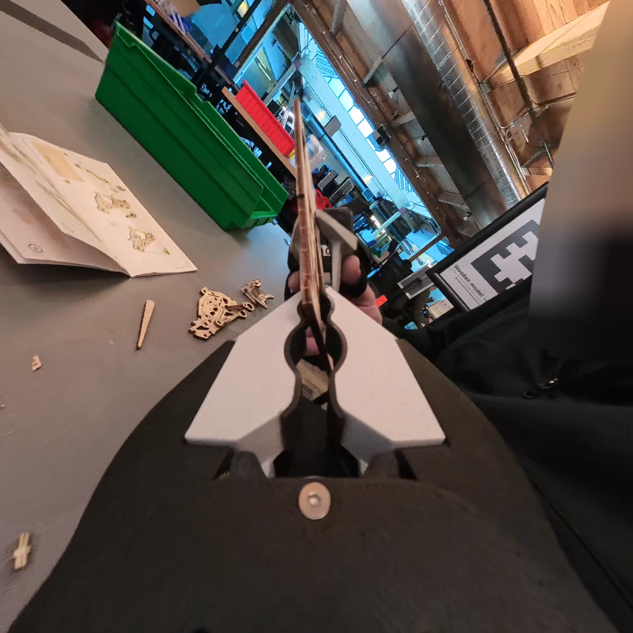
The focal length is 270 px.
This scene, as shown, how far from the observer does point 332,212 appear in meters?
0.340

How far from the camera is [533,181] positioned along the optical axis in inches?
149.20

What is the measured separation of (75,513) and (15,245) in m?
0.146

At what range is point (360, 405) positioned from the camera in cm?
7.1

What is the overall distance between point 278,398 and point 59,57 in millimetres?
642

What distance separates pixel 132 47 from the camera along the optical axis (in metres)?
0.364

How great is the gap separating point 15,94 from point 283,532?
1.509 ft

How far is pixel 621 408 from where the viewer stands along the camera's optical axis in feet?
0.612

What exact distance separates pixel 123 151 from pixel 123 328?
314mm

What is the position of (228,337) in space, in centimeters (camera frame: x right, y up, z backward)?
(-9.5, -2.3, -28.9)

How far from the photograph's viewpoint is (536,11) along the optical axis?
103.07 inches

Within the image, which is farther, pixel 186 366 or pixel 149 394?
pixel 186 366

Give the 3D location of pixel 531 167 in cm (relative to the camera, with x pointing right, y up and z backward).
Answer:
(296.6, 206.0, -366.7)

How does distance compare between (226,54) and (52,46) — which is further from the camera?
(226,54)

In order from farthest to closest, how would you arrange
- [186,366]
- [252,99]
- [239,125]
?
1. [239,125]
2. [252,99]
3. [186,366]

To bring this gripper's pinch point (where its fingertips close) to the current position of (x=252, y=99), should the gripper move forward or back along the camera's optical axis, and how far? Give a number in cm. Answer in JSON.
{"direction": "forward", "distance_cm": 137.9}

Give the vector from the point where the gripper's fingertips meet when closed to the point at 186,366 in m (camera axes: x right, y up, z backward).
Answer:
(-0.109, -0.057, -0.071)

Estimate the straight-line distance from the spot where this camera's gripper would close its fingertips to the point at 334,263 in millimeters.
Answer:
83

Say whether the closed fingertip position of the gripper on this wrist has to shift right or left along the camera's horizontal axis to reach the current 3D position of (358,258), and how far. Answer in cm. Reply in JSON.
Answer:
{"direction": "right", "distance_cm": 3.9}

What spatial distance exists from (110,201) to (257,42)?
690.3cm

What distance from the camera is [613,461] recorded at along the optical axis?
171 mm

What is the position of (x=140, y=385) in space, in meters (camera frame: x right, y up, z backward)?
(-0.121, -0.048, -0.183)

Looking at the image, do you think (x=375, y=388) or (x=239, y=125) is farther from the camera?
(x=239, y=125)

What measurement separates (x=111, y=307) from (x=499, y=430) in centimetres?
33.3

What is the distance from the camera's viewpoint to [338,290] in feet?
0.811

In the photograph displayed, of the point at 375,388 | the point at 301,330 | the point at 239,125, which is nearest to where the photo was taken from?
the point at 375,388

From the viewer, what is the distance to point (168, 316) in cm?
24.3
